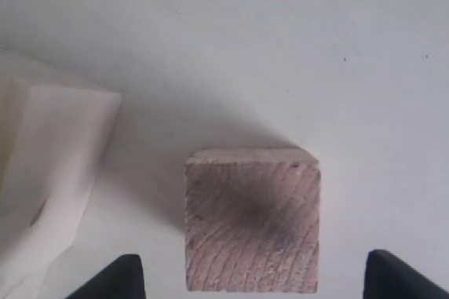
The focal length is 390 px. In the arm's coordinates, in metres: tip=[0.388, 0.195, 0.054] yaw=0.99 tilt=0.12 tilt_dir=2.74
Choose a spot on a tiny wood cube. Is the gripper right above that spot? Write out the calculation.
Tiny wood cube: pixel (252, 213)
Where the gripper would land: (254, 249)
Gap right in the image ≈ -0.001 m
Gap up in the image ≈ 0.012 m
Image right, in the arm's axes = (cos(yaw), sin(yaw)) = (cos(0.99), sin(0.99)) = (0.549, 0.836)
Image up, in the arm's axes = (-sin(yaw), cos(yaw)) = (-0.836, 0.549)
Move = gap right × image right + gap up × image up = -0.001 × (0.549, 0.836) + 0.012 × (-0.836, 0.549) = (-0.011, 0.006) m
Target = tip + move = (0.388, 0.195) + (-0.011, 0.006) = (0.377, 0.201) m
Length of the move = √((-0.011)² + 0.006²) = 0.013 m
Lined up (within 0.02 m)? 0.013 < 0.02, so yes
